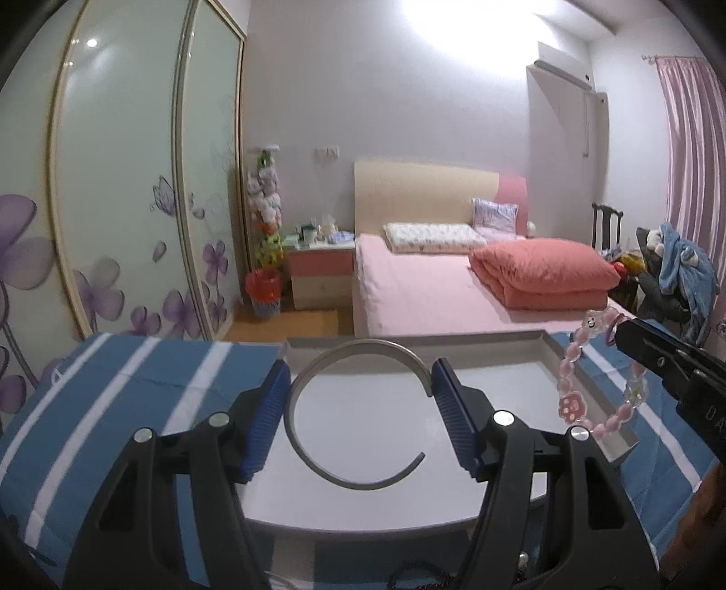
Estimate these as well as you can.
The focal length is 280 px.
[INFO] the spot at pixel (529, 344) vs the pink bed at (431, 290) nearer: the spot at pixel (529, 344)
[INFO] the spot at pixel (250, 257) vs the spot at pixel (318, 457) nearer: the spot at pixel (318, 457)
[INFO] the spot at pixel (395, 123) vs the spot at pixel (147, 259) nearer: the spot at pixel (147, 259)
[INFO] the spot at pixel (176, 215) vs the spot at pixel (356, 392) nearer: the spot at pixel (356, 392)
